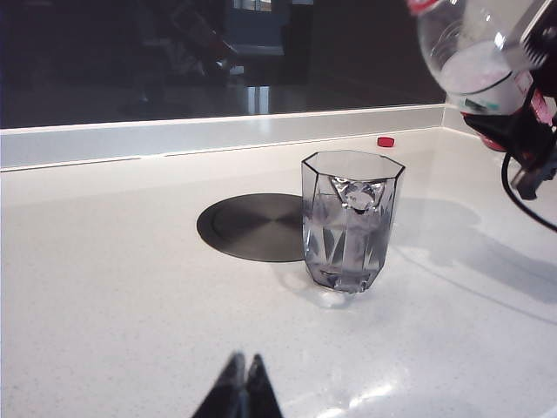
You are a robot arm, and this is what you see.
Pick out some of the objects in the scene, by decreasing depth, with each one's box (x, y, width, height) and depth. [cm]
red bottle cap: [377, 137, 18, 10]; 77.5 cm
round black disc: [197, 193, 107, 69]; 43.6 cm
clear drinking glass: [302, 151, 103, 142]; 29.1 cm

